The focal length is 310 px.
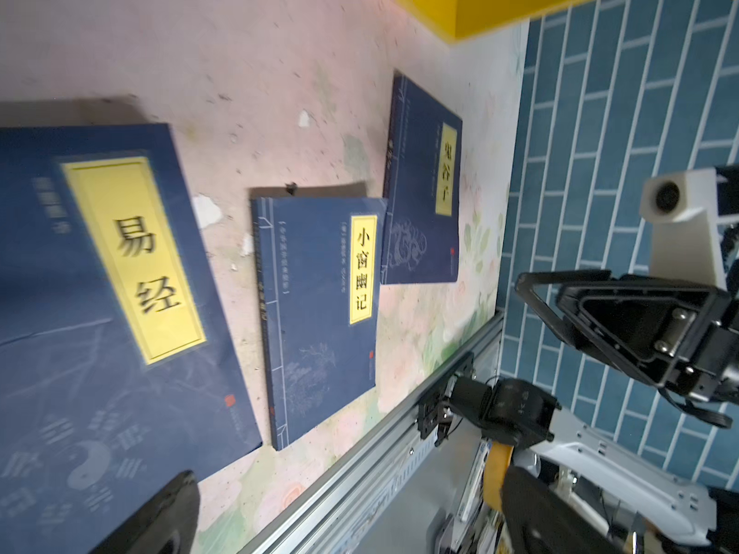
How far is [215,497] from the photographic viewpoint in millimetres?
208

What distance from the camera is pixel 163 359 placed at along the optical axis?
15.6 centimetres

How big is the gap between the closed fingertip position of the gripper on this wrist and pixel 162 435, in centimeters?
13.1

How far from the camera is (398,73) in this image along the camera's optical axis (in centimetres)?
29.9

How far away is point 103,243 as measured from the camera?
0.433 feet

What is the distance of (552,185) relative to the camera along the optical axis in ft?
2.179

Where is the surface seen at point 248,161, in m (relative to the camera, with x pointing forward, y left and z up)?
(0.195, 0.077, 0.067)

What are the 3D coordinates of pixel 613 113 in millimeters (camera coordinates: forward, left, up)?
(594, -429, 268)

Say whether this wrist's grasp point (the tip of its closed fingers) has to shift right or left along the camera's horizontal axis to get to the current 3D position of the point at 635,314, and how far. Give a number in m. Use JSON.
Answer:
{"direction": "right", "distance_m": 0.184}

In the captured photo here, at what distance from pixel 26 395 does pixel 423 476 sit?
0.538 meters

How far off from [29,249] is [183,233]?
0.056 metres

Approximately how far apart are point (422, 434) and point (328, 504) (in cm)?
19.8

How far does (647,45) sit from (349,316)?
0.665 meters

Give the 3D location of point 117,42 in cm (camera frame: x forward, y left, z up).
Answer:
(13.8, 11.3, 9.8)

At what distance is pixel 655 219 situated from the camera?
0.786 ft

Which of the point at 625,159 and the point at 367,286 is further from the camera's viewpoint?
the point at 625,159

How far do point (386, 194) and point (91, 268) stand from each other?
0.770ft

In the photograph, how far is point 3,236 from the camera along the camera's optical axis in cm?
10.9

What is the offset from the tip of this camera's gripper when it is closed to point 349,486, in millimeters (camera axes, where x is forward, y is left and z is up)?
(254, 18, -172)

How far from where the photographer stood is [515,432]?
0.436 m

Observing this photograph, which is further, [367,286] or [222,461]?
[367,286]

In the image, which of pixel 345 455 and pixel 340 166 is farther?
pixel 345 455

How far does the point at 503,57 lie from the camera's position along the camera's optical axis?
0.500 meters

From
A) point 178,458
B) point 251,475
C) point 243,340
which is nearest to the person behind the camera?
point 178,458

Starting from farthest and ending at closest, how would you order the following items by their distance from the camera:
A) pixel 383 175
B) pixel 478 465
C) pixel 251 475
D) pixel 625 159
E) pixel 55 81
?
pixel 478 465, pixel 625 159, pixel 383 175, pixel 251 475, pixel 55 81

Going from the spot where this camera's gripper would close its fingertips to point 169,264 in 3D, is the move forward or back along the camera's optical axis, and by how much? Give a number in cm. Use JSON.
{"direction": "forward", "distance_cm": 6.0}

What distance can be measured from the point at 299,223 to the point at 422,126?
7.23 inches
